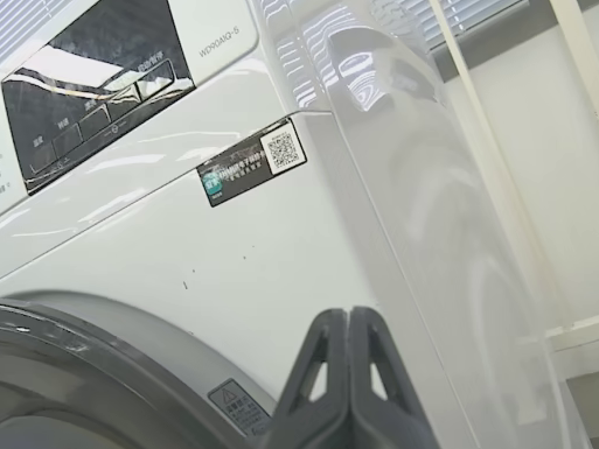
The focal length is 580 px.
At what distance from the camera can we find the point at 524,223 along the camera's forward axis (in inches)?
42.99

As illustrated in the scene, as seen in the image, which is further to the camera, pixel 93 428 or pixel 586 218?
pixel 586 218

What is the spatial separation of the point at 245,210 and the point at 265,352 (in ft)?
0.276

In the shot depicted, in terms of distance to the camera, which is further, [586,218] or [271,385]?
[586,218]

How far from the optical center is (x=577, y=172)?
1.062 metres

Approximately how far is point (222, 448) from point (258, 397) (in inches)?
1.41

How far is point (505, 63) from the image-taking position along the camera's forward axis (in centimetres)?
108.1

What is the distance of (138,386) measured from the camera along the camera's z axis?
347mm

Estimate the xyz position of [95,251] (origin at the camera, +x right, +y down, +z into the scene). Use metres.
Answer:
(-0.132, 0.018, 0.386)

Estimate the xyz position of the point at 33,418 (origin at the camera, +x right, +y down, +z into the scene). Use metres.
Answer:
(-0.194, 0.142, 0.434)

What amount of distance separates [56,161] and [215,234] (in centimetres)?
12.9

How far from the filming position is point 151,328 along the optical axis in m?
0.362

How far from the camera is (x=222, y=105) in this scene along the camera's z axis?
1.089 ft

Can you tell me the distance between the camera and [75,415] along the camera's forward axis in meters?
0.397

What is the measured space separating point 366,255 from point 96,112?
0.633 feet

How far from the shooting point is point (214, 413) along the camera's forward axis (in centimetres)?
32.9

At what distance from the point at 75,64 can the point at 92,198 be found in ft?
0.283

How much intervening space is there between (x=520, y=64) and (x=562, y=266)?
394 millimetres

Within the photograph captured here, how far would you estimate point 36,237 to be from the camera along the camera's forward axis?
1.340 feet

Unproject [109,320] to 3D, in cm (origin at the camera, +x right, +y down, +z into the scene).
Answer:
(-11.6, 5.9, 36.6)
